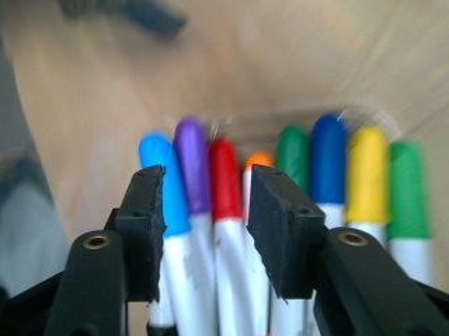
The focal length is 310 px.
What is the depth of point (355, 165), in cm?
14.4
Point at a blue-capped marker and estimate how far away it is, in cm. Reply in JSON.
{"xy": [194, 314], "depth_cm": 13.6}
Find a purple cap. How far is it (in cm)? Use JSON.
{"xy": [190, 136], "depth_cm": 15.1}
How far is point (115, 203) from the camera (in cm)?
19.4
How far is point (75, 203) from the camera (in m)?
0.202
